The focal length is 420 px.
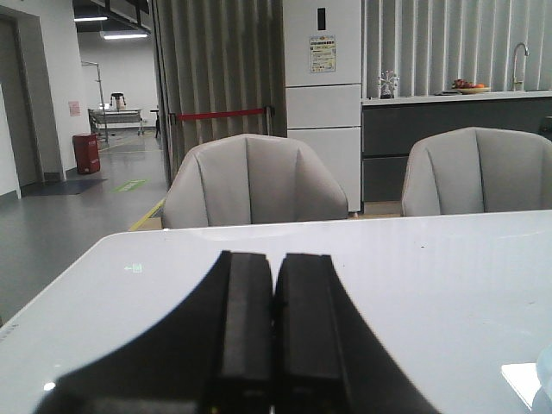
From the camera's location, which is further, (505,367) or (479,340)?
(479,340)

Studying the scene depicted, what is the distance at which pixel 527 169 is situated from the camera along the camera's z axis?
1078 millimetres

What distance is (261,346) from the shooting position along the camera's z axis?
0.080 metres

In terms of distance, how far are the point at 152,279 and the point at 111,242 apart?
0.739ft

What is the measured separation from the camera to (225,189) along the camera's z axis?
117.6 centimetres

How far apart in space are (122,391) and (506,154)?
1215mm

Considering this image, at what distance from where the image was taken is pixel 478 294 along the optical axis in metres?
0.574

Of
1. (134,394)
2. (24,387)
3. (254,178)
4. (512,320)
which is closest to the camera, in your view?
(134,394)

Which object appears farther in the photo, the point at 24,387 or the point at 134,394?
the point at 24,387

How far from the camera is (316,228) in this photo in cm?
87.9

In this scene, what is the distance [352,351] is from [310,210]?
1068mm

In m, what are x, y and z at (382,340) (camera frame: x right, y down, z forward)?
(0.119, 0.172, 0.481)

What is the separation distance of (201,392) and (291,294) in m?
0.034

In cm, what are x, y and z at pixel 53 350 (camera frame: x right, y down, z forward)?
(-25.6, 18.7, 48.9)

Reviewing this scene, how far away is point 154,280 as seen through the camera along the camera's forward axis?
66.3 cm

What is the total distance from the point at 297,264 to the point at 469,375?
39.4 centimetres

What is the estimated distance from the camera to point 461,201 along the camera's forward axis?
1096mm

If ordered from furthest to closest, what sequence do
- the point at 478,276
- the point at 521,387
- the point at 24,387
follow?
1. the point at 478,276
2. the point at 24,387
3. the point at 521,387

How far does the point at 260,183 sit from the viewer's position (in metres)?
1.204

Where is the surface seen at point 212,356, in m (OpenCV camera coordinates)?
(-0.011, 0.029, 0.073)

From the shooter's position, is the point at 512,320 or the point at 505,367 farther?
the point at 512,320

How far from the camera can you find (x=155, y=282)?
2.153 feet
